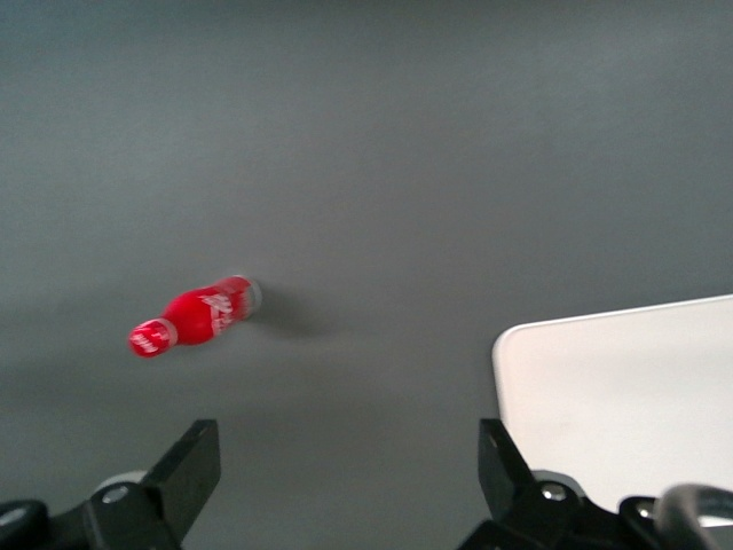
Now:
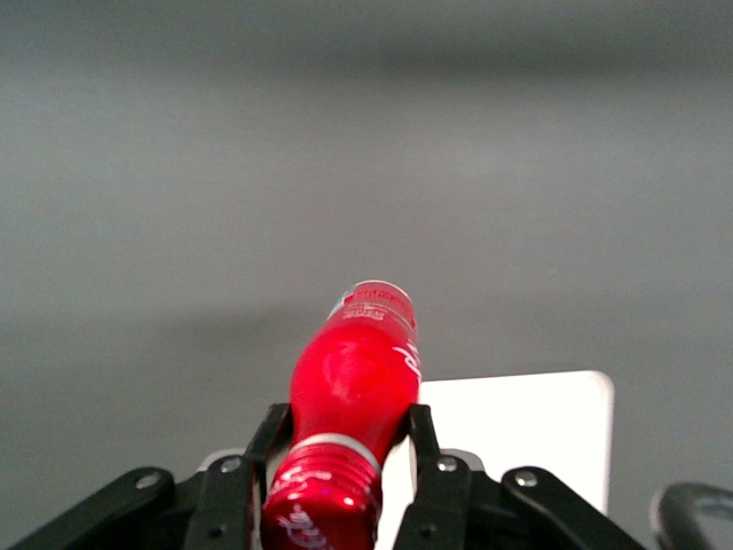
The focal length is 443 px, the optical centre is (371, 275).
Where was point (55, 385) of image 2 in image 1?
[209, 349]
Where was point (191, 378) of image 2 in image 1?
[343, 330]
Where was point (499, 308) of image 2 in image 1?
[694, 211]
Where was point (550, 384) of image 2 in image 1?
out of view
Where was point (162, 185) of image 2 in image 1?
[296, 122]
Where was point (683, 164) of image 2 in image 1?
out of view
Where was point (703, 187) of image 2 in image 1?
out of view
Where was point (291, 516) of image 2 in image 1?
moved
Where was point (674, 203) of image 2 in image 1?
out of view
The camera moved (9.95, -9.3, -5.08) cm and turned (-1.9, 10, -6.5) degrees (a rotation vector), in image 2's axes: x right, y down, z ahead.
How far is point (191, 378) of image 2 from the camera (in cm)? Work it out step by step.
Same point in image 1: (343, 330)
Lens distortion: small
Without the rotation = (343, 330) rotated by (1.9, -10, 6.5) degrees = (259, 308)
Parallax in y = 308 - 378 = -70 px
Pixels from centre = 308 - 275 = 33 px
Depth = (focal length · move down - pixels from centre · move ahead) / parallax = (443 · (-9.3) - 33 · (-5.08)) / (-70) = (-4119.9 - (-167.64)) / (-70) = -3952.26 / (-70) = 56.5 cm
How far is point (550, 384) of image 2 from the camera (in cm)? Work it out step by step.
Same point in image 1: out of view, so can't triangulate
Estimated depth ≈ 59.1 cm
